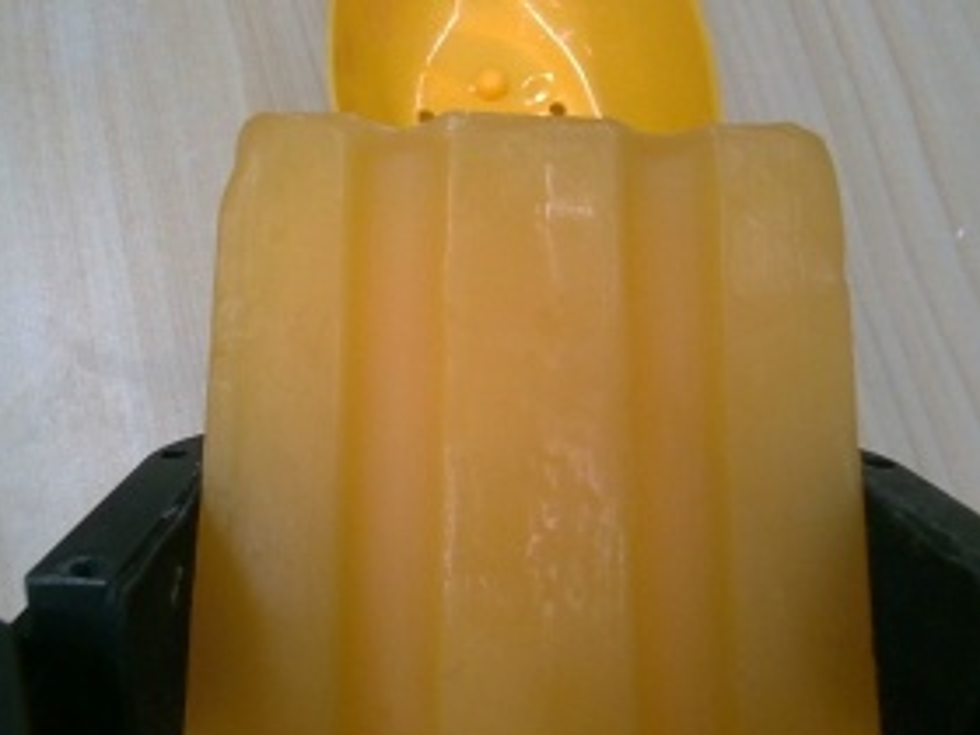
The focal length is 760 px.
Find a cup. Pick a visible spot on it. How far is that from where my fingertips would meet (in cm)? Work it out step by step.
Where the fingertips would meet: at (496, 463), depth: about 11.2 cm
Cup: at (537, 488), depth: about 7.3 cm
Forward = object depth - fingertip depth = 7.3 - 11.2 = -3.9 cm
Right of the fingertips: about 0.1 cm
Down from the fingertips: about 0.0 cm
Distance = sqrt(forward^2 + right^2 + down^2) = sqrt((-3.9)^2 + 0.1^2 + 0.0^2) = 3.9 cm
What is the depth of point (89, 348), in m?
0.194
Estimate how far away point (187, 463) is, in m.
0.085
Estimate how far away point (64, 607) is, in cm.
6.3
